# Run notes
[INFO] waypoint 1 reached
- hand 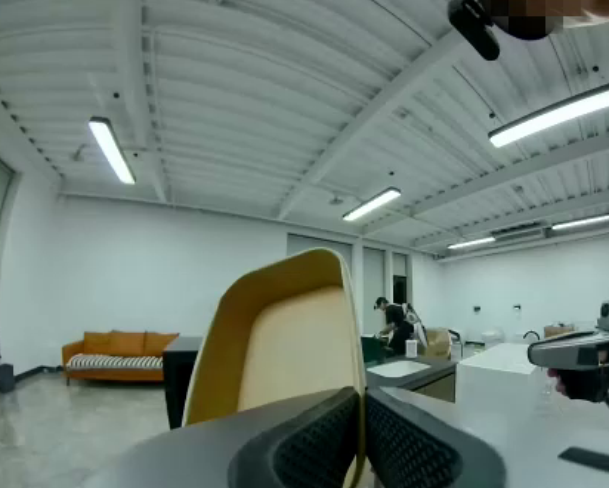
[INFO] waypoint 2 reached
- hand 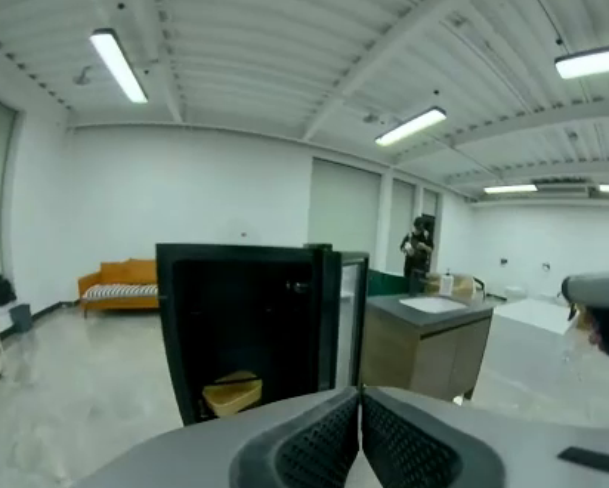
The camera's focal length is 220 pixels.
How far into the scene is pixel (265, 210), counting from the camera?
around 3.70 m

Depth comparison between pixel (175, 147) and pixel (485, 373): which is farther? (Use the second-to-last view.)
pixel (175, 147)

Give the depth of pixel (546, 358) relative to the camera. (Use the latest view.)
around 1.00 m

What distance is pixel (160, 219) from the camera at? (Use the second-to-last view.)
around 3.52 m

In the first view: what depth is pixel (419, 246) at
around 4.72 m

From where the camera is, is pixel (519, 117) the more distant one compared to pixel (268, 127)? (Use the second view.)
no

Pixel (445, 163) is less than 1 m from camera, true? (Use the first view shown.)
no

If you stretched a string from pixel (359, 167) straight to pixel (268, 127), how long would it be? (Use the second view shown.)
around 1.84 m

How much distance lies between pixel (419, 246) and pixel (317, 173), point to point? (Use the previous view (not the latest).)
around 3.31 m

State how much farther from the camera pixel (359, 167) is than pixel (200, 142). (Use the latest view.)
around 0.91 m

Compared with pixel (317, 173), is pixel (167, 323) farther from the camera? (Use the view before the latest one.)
yes

